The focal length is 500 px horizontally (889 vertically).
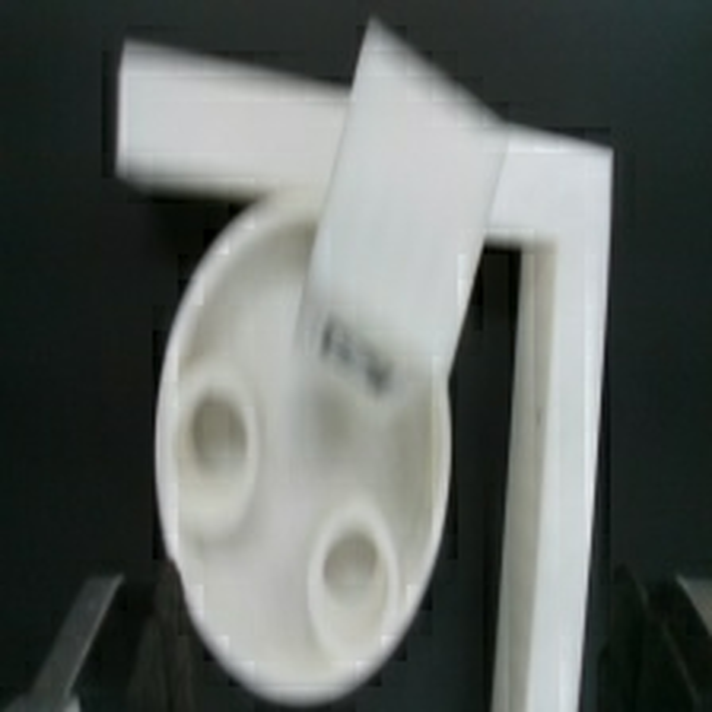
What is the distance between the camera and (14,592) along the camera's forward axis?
0.19m

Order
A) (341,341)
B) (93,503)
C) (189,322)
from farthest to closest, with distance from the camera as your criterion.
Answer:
(93,503)
(189,322)
(341,341)

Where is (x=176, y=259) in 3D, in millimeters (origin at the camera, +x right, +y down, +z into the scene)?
(-71, -20, 195)

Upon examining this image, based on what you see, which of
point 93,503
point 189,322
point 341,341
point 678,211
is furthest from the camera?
point 678,211

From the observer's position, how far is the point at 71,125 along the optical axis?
189 mm

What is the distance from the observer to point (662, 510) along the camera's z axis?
22.3cm

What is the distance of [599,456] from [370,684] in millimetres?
113

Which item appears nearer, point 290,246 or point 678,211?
point 290,246

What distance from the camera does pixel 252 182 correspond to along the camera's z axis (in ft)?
0.57

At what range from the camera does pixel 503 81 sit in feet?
0.68

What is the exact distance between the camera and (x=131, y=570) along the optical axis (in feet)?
0.64

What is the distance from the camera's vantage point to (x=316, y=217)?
182mm

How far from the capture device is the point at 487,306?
210 mm

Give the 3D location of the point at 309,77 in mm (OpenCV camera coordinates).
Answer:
(-20, -61, 199)

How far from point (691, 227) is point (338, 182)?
0.18 metres

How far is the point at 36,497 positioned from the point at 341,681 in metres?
0.12

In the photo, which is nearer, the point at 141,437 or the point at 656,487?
the point at 141,437

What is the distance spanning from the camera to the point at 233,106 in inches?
6.54

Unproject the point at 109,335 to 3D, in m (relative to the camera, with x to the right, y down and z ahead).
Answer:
(-0.096, -0.003, 0.193)

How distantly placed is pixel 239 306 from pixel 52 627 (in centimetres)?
10.0

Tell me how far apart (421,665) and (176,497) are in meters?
0.11

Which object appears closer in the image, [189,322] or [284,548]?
[189,322]

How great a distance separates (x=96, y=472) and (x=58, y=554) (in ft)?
0.07
